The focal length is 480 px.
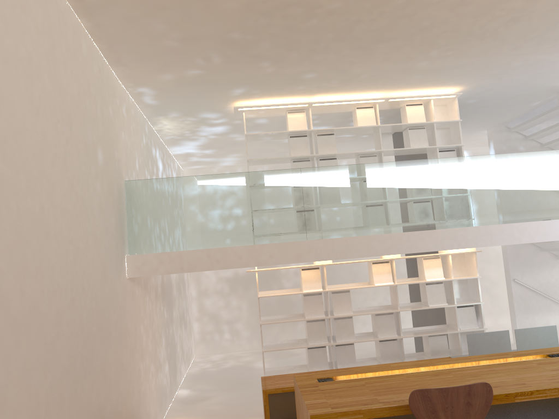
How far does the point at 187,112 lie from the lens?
6.37 metres

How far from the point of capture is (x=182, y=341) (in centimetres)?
830

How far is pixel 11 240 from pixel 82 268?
3.51ft

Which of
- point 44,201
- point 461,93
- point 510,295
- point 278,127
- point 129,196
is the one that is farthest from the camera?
point 510,295

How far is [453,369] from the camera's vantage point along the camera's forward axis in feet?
9.10

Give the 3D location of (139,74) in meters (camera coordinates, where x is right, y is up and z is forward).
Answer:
(-1.44, 1.39, 4.98)

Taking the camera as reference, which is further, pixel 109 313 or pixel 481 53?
pixel 481 53

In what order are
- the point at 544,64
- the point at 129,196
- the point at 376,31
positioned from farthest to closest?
1. the point at 544,64
2. the point at 129,196
3. the point at 376,31

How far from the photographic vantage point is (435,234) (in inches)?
198

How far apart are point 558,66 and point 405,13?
8.93ft

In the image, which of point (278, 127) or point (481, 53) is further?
point (278, 127)

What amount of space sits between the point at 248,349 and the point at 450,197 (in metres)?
6.20

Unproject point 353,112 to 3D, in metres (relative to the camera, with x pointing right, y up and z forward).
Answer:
(1.01, 1.32, 6.59)

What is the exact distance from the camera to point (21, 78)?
272cm

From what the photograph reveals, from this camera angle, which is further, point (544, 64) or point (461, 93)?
point (461, 93)

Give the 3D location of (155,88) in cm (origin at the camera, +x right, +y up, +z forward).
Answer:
(-138, 136, 540)

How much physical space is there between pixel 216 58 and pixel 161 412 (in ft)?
13.9

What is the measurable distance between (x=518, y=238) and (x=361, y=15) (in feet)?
9.26

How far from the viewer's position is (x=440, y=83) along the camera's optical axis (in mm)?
6063

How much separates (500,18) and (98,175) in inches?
154

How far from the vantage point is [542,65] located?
5.72 metres

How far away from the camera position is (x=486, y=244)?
199 inches

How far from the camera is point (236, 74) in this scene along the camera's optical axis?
5.20 m
